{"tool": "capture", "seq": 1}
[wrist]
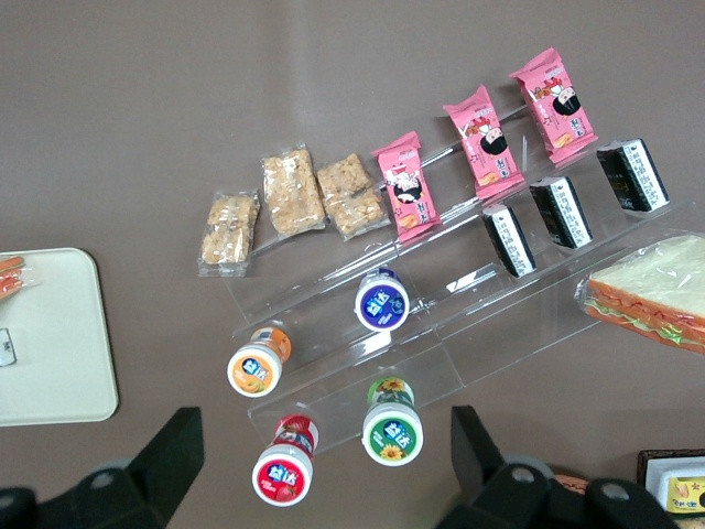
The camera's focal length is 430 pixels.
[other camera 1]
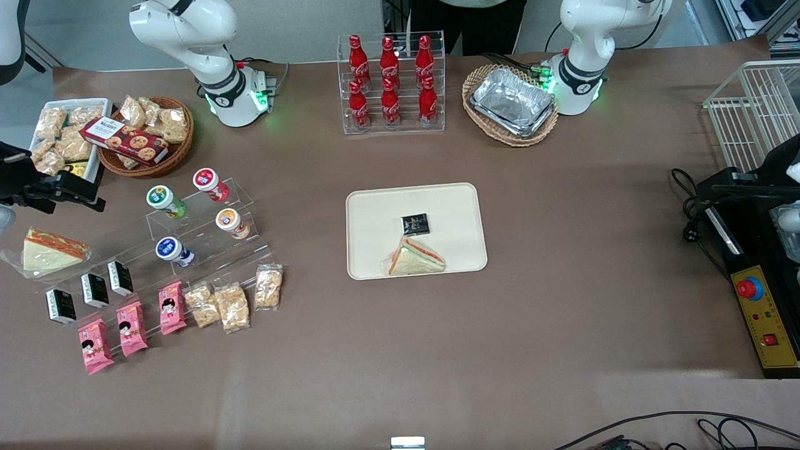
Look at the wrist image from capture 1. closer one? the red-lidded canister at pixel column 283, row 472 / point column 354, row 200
the red-lidded canister at pixel column 283, row 472
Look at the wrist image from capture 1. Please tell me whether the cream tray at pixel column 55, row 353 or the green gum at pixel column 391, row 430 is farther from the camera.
the cream tray
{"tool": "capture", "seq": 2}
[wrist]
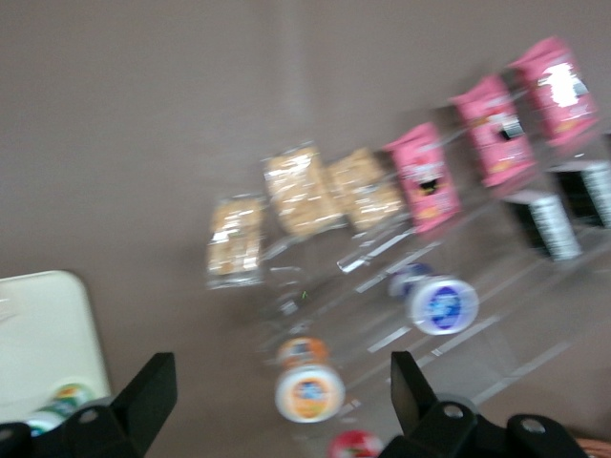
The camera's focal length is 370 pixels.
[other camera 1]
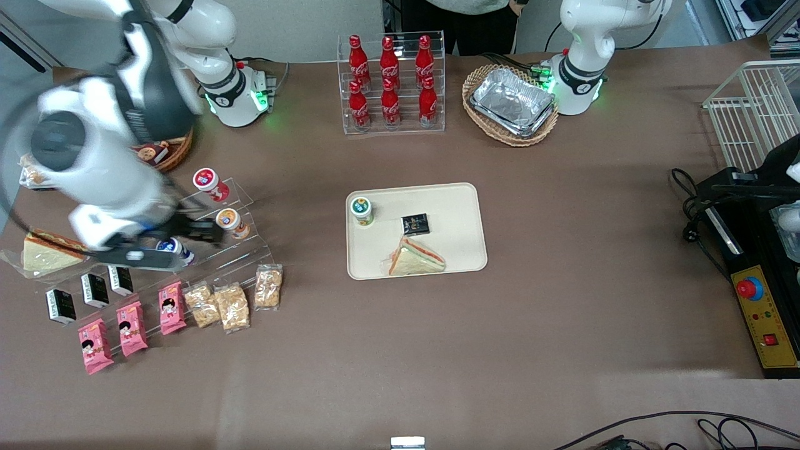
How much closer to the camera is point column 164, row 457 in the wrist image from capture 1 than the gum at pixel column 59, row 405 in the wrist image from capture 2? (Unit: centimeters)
34.5 centimeters
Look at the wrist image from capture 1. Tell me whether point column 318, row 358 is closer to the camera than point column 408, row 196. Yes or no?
no
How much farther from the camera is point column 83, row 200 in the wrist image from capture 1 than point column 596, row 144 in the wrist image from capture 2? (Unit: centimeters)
8.6 centimeters
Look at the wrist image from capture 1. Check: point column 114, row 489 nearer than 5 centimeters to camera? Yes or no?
no
